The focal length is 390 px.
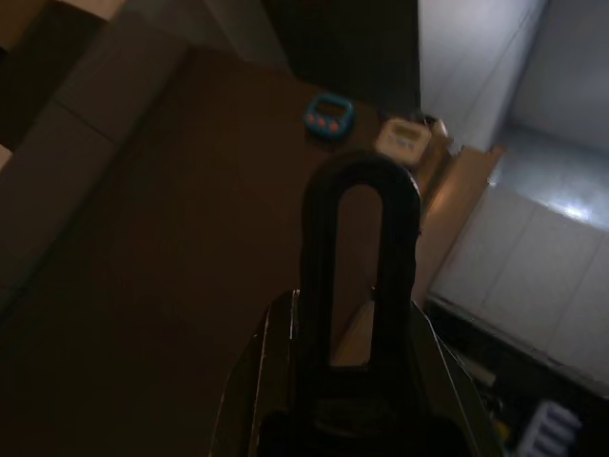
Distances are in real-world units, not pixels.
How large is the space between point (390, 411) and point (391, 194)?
0.146 feet

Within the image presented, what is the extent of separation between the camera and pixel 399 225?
7.5cm

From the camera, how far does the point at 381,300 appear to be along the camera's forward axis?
0.08m

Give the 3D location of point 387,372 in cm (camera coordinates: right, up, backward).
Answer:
(1.7, -3.1, -8.1)

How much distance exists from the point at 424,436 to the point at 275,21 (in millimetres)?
939

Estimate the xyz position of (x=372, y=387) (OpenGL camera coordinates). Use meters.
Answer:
(0.014, -0.034, -0.081)

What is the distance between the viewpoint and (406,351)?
80 millimetres

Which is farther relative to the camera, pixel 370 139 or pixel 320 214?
pixel 370 139

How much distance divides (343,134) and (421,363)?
1.728ft

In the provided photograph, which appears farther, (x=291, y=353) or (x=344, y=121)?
(x=344, y=121)

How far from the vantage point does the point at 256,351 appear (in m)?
0.08

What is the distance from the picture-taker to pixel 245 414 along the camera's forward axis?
6.7cm

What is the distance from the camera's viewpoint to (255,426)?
6.5cm

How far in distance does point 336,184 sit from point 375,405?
0.05 meters

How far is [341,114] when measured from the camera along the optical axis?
22.76 inches

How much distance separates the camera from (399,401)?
78 mm

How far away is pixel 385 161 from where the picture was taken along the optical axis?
0.07 meters

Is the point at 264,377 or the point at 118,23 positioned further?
the point at 118,23

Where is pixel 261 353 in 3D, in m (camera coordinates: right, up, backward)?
(-0.009, -0.027, -0.079)
